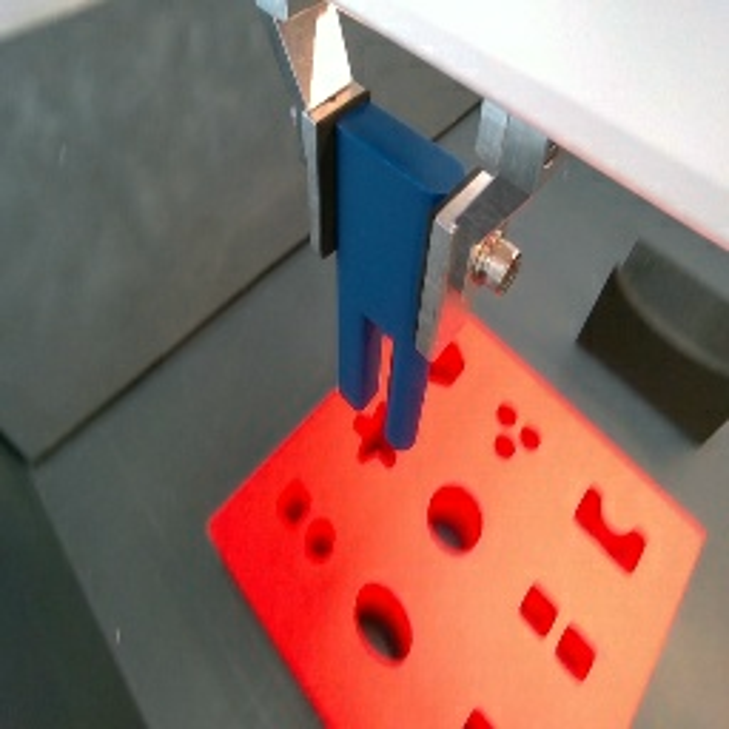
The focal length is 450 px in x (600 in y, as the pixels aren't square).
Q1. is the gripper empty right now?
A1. No, it's holding a blue two-pronged piece.

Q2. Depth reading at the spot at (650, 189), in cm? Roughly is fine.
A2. 7

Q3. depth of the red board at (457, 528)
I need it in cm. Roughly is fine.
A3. 32

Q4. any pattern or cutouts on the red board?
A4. Yes, it has cutouts in various shapes, including ovals, a cluster of three small round holes and a pair of rectangles.

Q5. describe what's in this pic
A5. A metal gripper holds a blue two-pronged piece above a red board with shaped holes, on a dark grey surface with a dark block off to the right.

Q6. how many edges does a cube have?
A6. 12 edges

